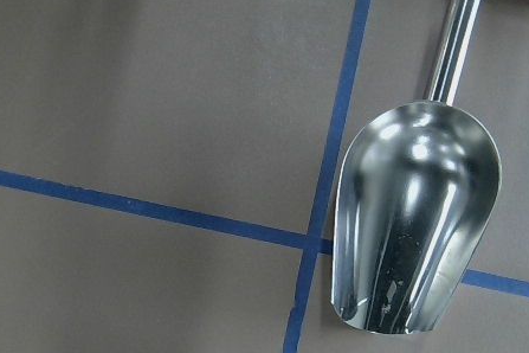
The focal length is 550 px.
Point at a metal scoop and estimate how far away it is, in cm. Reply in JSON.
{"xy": [419, 181], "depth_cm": 33.4}
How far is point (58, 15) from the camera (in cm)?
37.3
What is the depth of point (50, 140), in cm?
36.8
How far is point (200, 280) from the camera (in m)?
0.366
